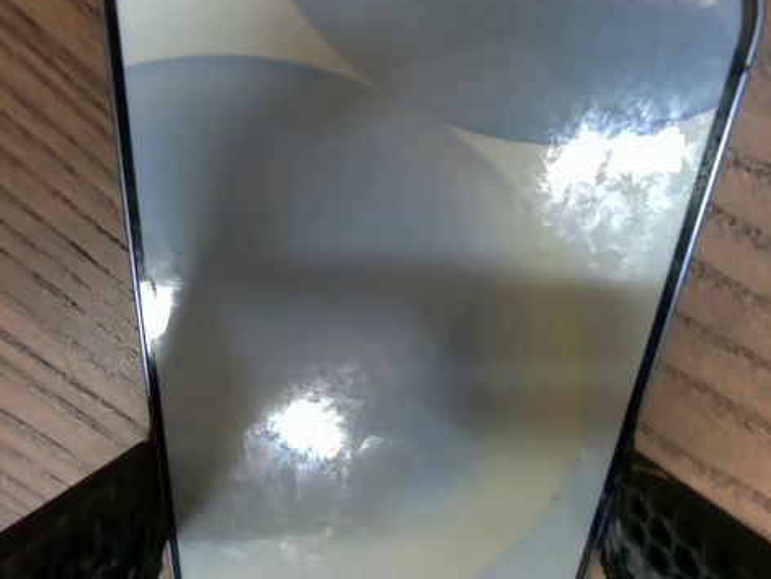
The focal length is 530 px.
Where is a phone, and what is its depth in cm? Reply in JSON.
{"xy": [418, 161], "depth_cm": 7.1}
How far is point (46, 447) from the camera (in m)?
0.10
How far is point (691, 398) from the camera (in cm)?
9.1
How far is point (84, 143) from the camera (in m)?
0.07
